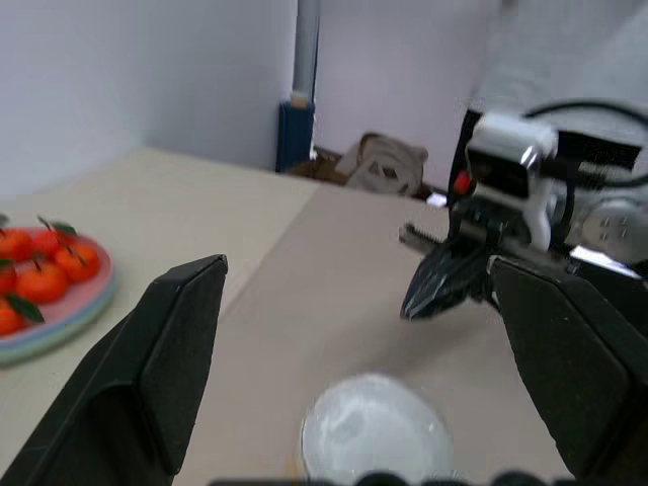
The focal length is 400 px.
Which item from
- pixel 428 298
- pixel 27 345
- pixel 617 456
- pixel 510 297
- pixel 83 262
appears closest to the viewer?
pixel 617 456

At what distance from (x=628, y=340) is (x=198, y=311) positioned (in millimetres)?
77

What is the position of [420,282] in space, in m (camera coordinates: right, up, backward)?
(0.061, -0.024, -0.250)

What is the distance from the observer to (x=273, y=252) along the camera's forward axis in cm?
50.0

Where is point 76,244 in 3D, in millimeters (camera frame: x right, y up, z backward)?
(-253, 0, -403)

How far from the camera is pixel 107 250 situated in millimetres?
450

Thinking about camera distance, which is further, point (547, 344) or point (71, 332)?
point (71, 332)

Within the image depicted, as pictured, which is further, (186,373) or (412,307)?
(412,307)

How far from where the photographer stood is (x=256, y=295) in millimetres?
425

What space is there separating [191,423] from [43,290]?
0.353 metres

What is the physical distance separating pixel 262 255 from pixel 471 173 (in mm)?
294

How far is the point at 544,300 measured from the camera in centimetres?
7.9

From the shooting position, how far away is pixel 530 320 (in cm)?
8.4

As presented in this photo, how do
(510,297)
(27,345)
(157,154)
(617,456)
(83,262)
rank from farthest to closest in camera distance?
(157,154)
(83,262)
(27,345)
(510,297)
(617,456)

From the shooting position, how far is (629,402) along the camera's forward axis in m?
0.060

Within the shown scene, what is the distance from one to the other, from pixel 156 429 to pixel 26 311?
1.153 feet

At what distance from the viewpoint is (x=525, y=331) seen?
86 mm

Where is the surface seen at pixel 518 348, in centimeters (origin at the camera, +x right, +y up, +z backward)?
(4.4, -2.3, -8.9)

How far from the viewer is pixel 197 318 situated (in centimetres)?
8.0

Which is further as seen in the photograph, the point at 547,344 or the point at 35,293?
the point at 35,293

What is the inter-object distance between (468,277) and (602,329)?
0.187m

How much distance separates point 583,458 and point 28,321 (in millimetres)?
398

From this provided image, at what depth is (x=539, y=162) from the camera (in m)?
0.231
